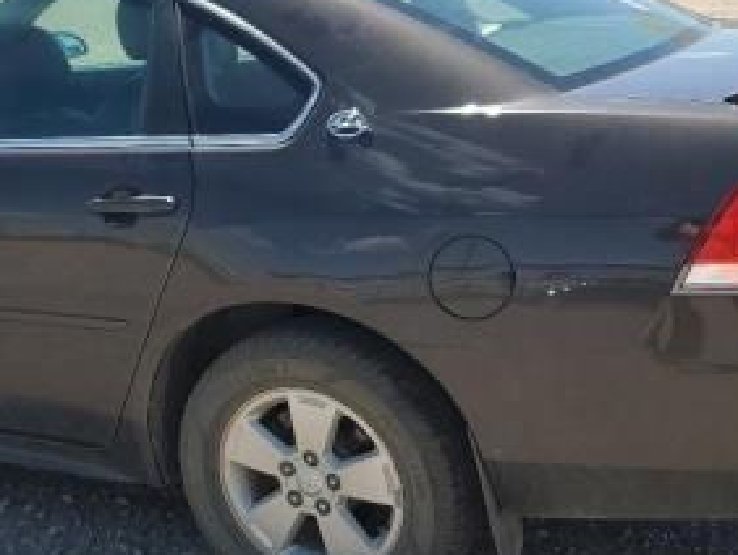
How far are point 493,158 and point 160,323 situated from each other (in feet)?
2.95

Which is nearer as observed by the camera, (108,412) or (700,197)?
(700,197)

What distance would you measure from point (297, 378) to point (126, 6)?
1079 millimetres

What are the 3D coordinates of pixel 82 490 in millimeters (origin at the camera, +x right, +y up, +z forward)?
(-866, -648, 4006)

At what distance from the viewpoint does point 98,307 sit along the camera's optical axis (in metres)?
3.28

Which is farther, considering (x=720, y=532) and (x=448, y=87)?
(x=720, y=532)

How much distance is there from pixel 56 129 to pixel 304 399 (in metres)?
0.98

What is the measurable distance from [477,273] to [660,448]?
51 centimetres

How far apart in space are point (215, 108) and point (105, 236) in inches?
16.1

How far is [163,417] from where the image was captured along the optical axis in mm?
3359

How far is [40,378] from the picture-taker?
3454mm

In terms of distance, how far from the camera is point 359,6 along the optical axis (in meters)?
3.20

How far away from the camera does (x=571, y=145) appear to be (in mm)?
2840

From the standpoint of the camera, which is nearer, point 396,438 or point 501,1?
point 396,438

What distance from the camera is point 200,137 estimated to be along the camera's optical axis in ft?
10.4

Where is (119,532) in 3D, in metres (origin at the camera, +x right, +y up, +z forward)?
(-0.71, -0.72, 3.75)

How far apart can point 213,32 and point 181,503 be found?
1.44 meters

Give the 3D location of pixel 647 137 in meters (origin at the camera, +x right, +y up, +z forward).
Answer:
(0.55, 0.28, 2.82)

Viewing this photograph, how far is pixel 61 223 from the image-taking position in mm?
3281

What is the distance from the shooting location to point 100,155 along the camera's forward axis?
3.28m

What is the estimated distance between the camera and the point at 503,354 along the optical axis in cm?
288
